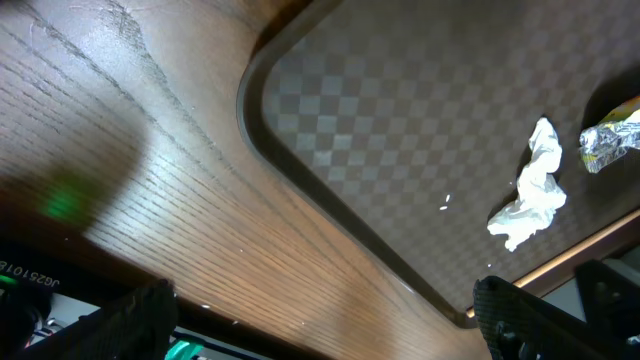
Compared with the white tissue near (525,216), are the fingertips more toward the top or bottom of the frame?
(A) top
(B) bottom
(B) bottom
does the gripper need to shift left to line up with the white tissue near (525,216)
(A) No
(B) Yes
(A) No
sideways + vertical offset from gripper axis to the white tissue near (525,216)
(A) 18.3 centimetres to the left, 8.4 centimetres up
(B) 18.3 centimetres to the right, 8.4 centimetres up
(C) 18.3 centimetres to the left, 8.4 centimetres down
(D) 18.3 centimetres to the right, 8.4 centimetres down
(D) 18.3 centimetres to the right, 8.4 centimetres down
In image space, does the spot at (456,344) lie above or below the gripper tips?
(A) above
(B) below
(B) below
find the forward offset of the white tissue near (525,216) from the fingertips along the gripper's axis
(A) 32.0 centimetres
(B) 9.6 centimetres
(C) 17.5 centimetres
(C) 17.5 centimetres
